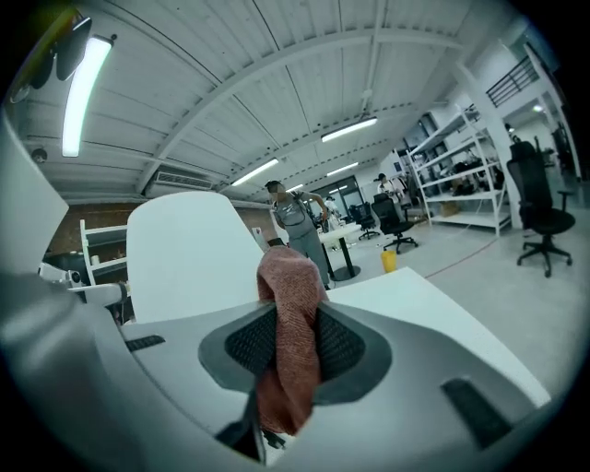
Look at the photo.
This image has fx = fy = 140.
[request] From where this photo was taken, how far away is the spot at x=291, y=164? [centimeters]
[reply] Its depth is about 384.4 centimeters.
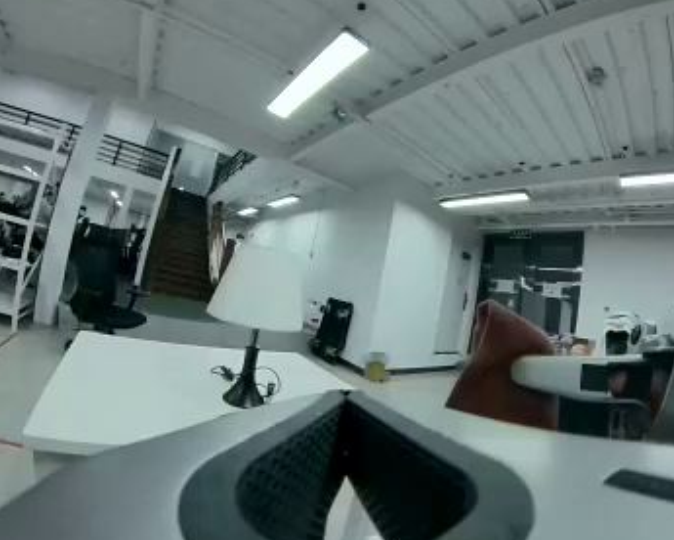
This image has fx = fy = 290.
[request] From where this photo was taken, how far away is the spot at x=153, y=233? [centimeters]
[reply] Its depth is about 457.8 centimeters.
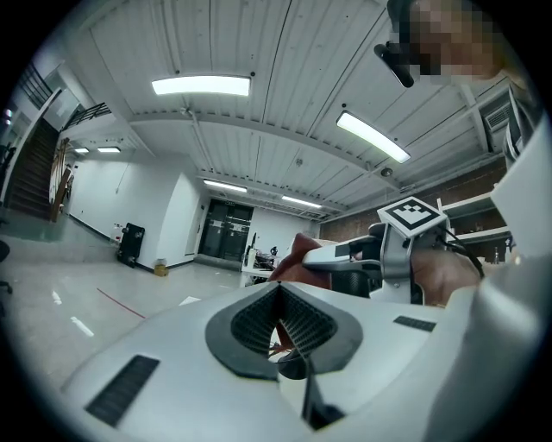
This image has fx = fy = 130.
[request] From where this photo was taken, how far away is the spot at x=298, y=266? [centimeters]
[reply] Its depth is about 19.2 centimeters.
